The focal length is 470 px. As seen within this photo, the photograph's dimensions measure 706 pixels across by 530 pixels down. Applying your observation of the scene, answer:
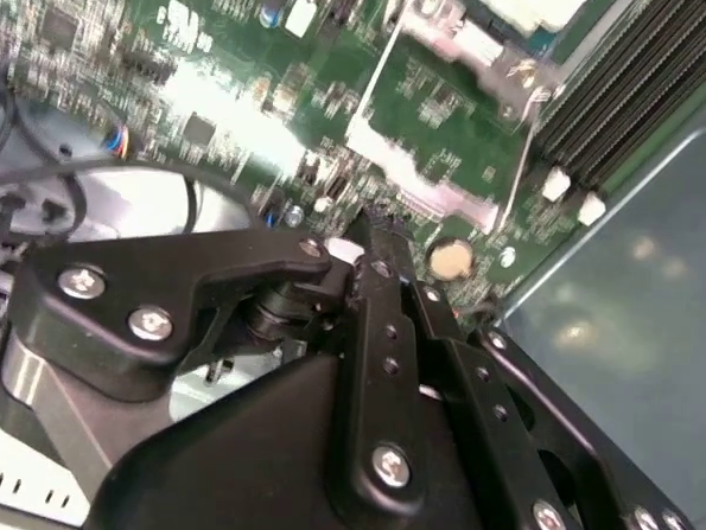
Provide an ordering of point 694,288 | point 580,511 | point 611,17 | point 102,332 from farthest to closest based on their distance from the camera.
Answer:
point 694,288
point 611,17
point 580,511
point 102,332

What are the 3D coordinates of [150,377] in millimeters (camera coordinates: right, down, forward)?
(-29, 16, 66)

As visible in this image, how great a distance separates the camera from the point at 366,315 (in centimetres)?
9.5

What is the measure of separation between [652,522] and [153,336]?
89mm

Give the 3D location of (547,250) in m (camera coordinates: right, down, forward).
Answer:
(0.091, -0.007, 0.221)

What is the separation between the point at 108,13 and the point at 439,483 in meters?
0.18

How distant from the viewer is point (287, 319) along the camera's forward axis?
0.362ft

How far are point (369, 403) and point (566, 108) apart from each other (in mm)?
160

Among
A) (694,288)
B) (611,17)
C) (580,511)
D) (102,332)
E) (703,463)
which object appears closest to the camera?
(102,332)

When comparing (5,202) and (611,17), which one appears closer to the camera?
(611,17)

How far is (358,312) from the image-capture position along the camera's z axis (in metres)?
0.10

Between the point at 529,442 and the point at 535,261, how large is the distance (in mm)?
157

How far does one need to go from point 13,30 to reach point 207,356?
0.520ft

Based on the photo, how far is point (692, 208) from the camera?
0.564ft

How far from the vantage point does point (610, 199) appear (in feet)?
0.67

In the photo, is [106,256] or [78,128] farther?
[78,128]

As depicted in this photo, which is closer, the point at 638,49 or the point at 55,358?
the point at 55,358

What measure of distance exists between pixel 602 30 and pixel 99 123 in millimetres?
194

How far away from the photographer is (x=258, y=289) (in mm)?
107

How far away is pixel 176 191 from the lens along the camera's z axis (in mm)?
216

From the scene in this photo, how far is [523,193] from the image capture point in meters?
0.20

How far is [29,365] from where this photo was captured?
67 millimetres

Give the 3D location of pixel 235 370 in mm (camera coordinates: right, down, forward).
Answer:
(-38, 34, 150)
